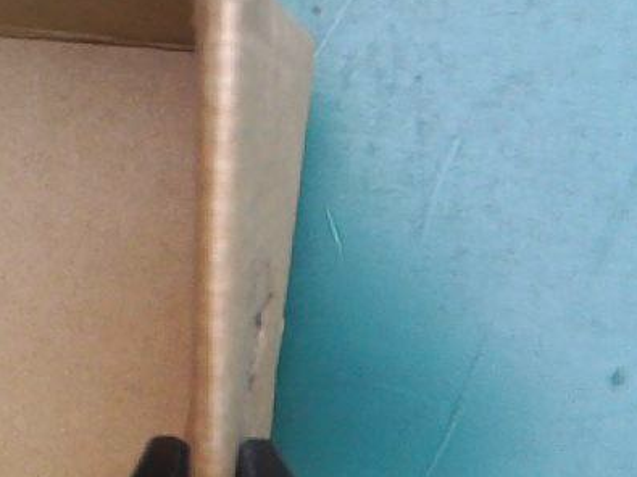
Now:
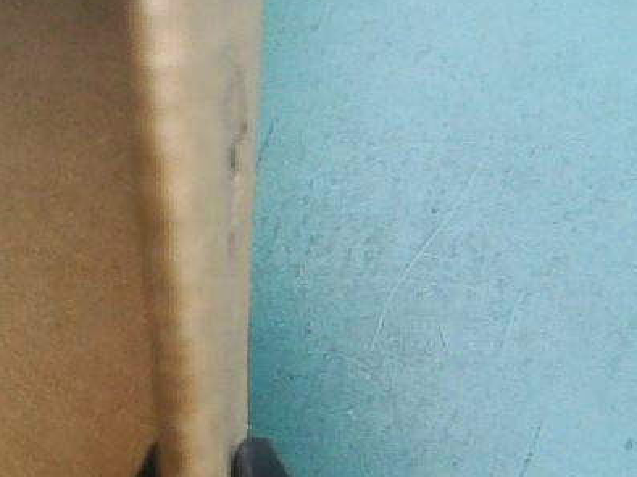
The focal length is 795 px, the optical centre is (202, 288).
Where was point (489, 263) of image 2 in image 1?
[402, 87]
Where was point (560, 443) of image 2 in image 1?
[506, 380]
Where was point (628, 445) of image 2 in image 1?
[615, 378]
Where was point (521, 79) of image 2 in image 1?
out of view
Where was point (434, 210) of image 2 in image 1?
out of view
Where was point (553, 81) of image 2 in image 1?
out of view
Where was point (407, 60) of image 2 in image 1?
out of view
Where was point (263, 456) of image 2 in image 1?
on the gripper
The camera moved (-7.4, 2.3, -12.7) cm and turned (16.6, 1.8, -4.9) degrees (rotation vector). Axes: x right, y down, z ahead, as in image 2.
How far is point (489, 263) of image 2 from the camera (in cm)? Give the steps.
In image 1: (402, 87)
Lens distortion: small
Without the rotation = (402, 87) rotated by (-16.6, -1.8, 4.9) degrees = (377, 338)
Parallax in x = 377 − 489 = -112 px
Pixels from centre = 377 − 202 = 175 px
Depth = (focal length × move right − pixels from centre × move ahead) / parallax = (795 × (-7.4) − 175 × (-12.7)) / (-112) = (-5883 − (-2222.5)) / (-112) = -3660.5 / (-112) = 32.7 cm
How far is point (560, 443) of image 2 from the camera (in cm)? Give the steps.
In image 1: (506, 380)
Lens distortion: small
Without the rotation = (506, 380) rotated by (-16.6, -1.8, 4.9) degrees = (482, 653)
Parallax in y = 653 − 443 = 210 px
Pixels from centre = 653 − 288 = 365 px
Depth = (focal length × move down − pixels from centre × move ahead) / parallax = (795 × 2.3 − 365 × (-12.7)) / 210 = (1828.5 − (-4635.5)) / 210 = 6464 / 210 = 30.8 cm
